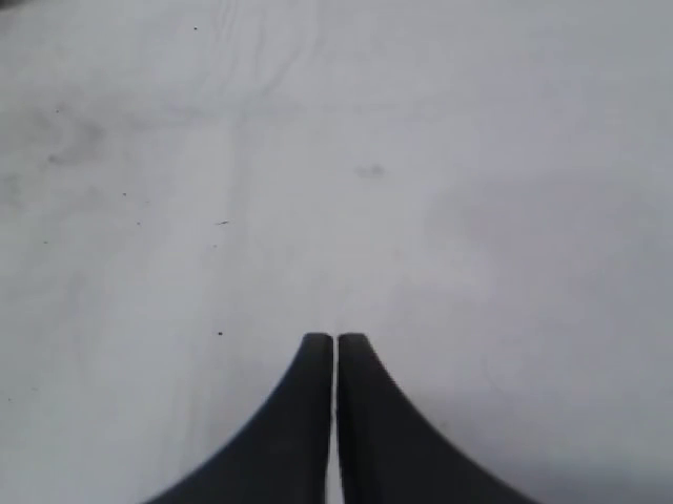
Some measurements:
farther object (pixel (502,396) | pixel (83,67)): pixel (83,67)
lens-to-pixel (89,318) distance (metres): 0.196
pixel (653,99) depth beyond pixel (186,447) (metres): 0.073
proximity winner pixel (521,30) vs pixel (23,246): pixel (23,246)
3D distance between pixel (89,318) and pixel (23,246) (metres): 0.050
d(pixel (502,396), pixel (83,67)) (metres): 0.261
